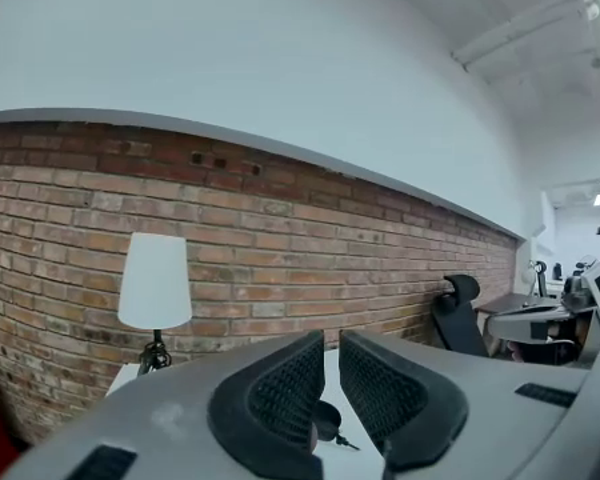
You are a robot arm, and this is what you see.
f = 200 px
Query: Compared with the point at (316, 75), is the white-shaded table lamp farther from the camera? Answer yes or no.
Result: no
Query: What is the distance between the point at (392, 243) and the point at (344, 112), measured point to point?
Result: 59 centimetres
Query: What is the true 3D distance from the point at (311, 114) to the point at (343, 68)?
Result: 27 centimetres
